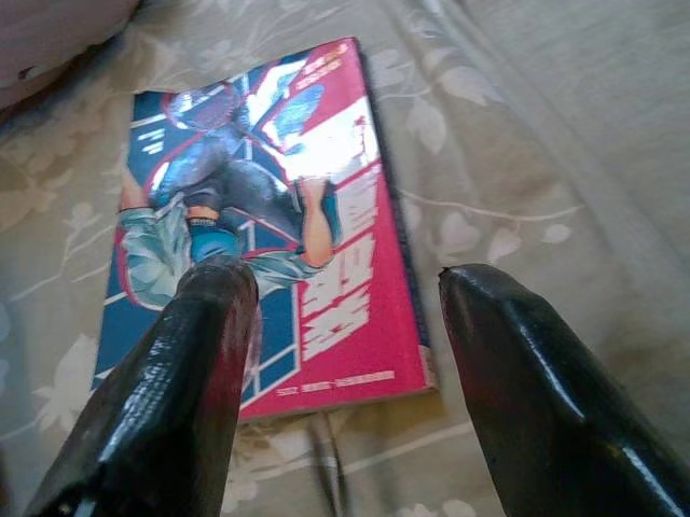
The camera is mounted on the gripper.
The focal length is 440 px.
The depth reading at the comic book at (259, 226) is 214 mm.
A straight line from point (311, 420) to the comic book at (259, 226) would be 95 mm long.
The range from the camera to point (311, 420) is 172 mm.
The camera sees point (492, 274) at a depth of 88 mm.
